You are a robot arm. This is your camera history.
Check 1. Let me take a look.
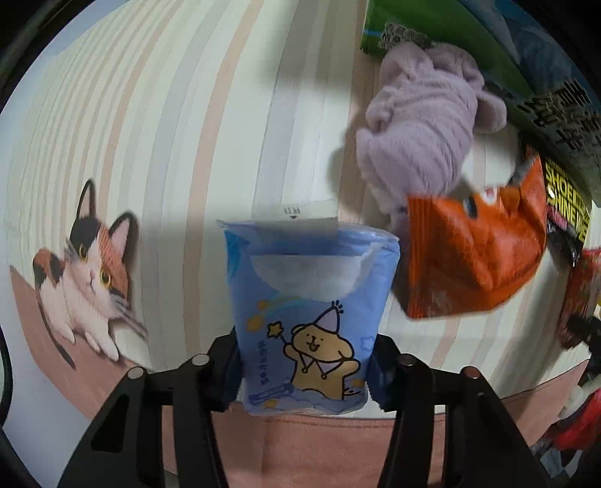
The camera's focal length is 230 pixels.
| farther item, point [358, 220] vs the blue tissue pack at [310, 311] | Point [358, 220] |
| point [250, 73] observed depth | 0.090 metres |
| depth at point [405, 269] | 0.099 metres |
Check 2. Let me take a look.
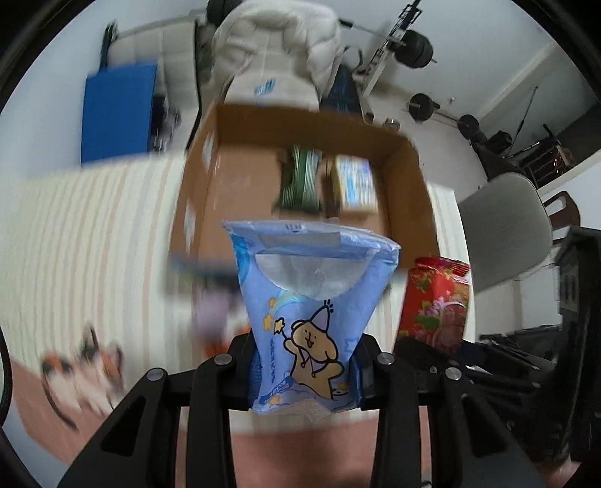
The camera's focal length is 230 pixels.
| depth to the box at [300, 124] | 0.320 metres |
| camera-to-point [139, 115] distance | 0.504 metres |
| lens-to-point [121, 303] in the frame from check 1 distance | 0.106 metres |
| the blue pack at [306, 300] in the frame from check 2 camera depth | 0.079 metres |
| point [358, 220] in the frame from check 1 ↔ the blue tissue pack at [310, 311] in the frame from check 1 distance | 0.046 metres |
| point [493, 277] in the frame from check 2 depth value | 0.682 metres |
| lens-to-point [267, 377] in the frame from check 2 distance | 0.079 metres |
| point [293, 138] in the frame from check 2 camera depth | 0.346 metres |
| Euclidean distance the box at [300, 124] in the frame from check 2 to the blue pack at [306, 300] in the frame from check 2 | 0.323 metres |
